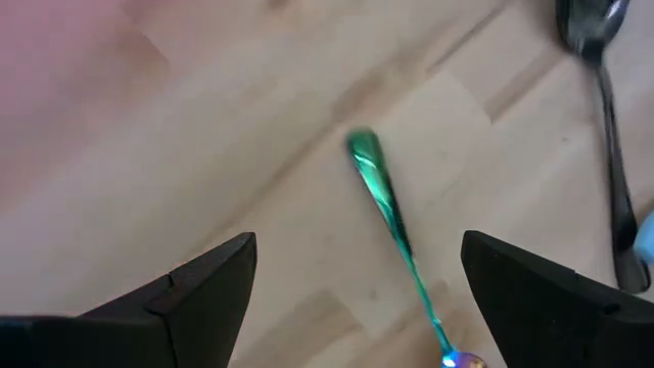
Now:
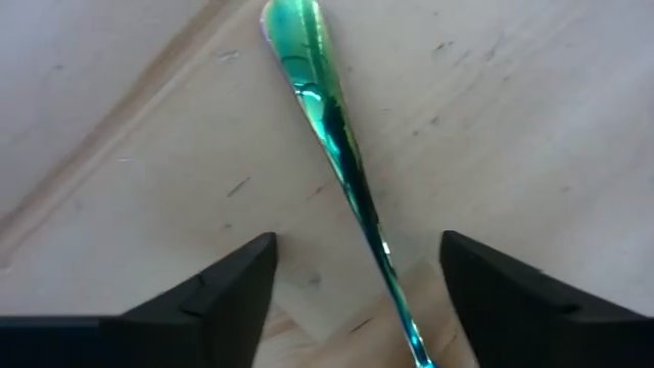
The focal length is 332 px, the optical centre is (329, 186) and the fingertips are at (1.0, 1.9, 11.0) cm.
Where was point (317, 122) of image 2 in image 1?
[372, 185]
